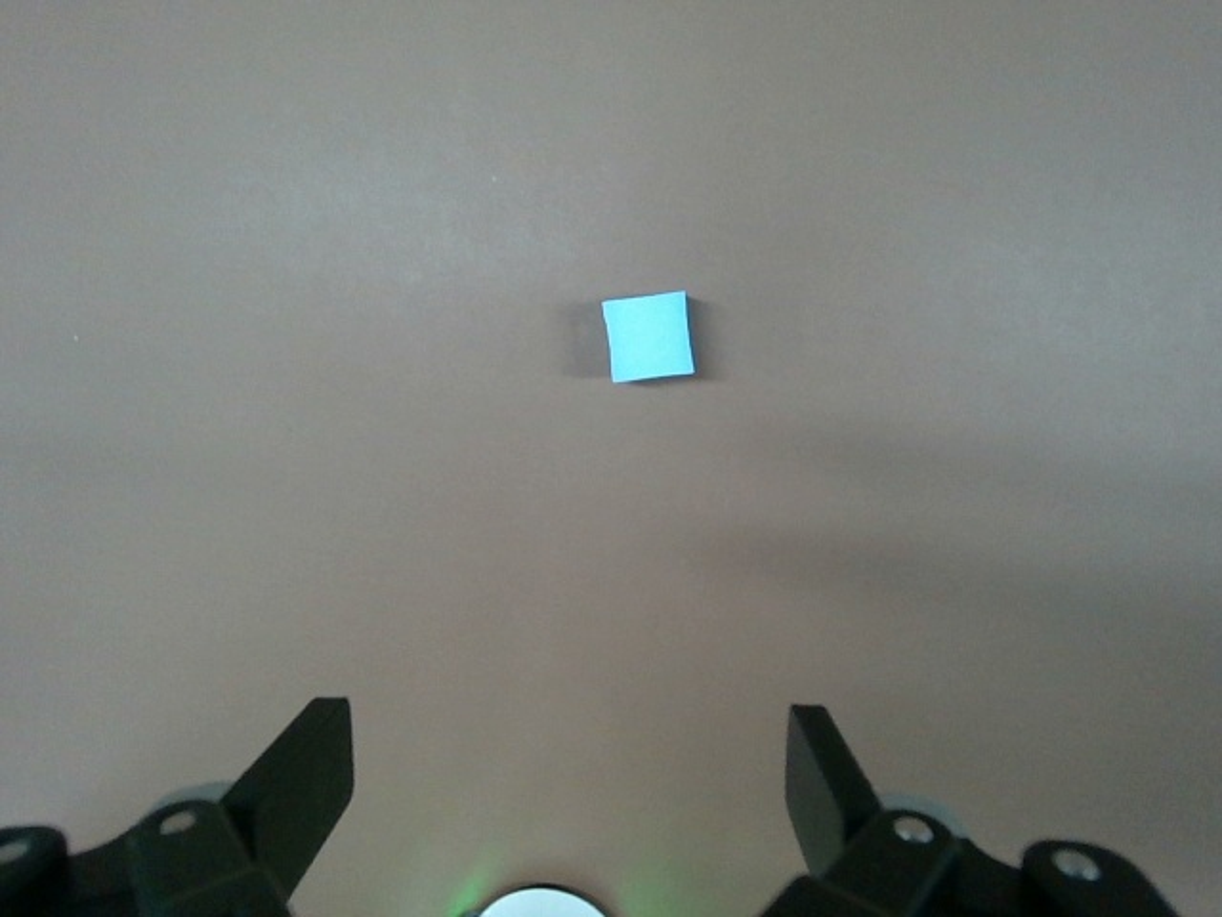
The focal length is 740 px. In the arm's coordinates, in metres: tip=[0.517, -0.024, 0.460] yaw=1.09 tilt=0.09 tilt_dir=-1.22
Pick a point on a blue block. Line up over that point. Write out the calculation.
Blue block: pixel (648, 337)
Spot straight below the gripper: (637, 456)
Error right in the picture ≈ 0.011 m
Error up in the picture ≈ 0.097 m
Picture right, in the arm's axes = (cos(yaw), sin(yaw)) = (cos(1.09), sin(1.09)) = (0.462, 0.887)
Picture up, in the arm's axes = (-sin(yaw), cos(yaw)) = (-0.887, 0.462)
Move = error right × picture right + error up × picture up = 0.011 × (0.462, 0.887) + 0.097 × (-0.887, 0.462) = (-0.081, 0.055) m
Goal = tip + move = (0.517, -0.024) + (-0.081, 0.055) = (0.436, 0.031) m
Distance to move = √((-0.081)² + 0.055²) = 0.098 m
Already lined up (within 0.02 m)? 0.098 ≥ 0.02, so no
